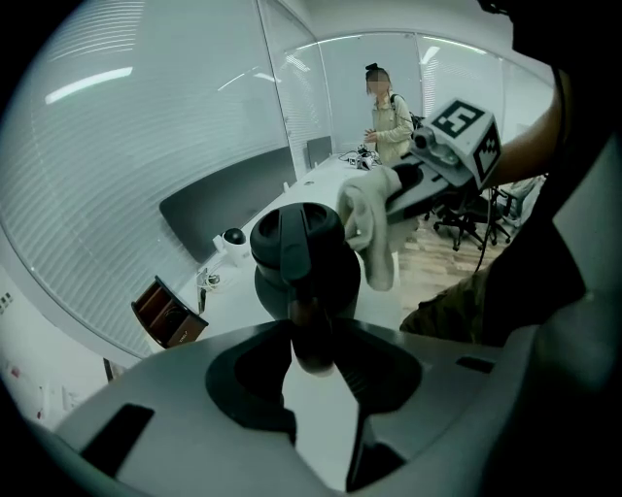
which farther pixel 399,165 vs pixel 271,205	Pixel 271,205.
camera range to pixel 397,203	14.9 cm.
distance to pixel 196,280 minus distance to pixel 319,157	-87.4 cm.
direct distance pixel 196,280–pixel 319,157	138.8 cm.
